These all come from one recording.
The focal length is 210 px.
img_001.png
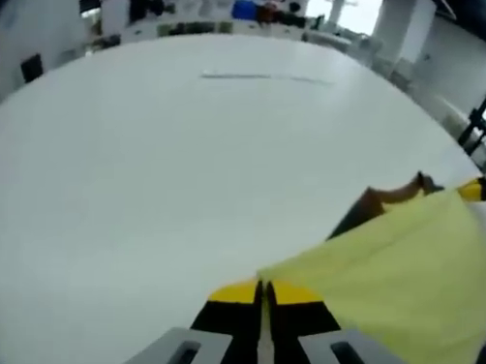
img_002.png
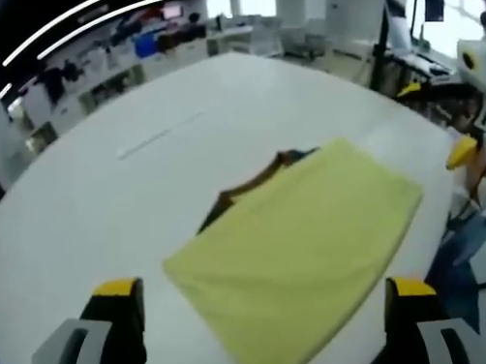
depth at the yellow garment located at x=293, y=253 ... 22.5 cm.
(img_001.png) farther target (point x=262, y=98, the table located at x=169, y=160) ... Point x=262, y=98.
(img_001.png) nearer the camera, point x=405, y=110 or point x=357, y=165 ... Point x=357, y=165.
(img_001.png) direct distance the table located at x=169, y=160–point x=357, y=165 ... 20.0 cm.
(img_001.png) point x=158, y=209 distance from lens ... 14.8 cm.
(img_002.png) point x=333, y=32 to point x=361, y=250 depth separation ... 308.1 cm.
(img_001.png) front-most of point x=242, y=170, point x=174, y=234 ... Point x=174, y=234.
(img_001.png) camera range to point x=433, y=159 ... 25.8 cm.
